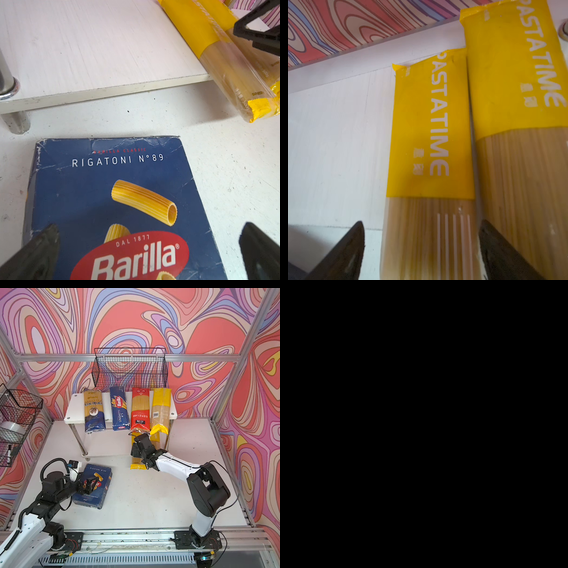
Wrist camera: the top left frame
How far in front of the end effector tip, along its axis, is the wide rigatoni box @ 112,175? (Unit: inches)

2.7

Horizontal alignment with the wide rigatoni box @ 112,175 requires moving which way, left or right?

left

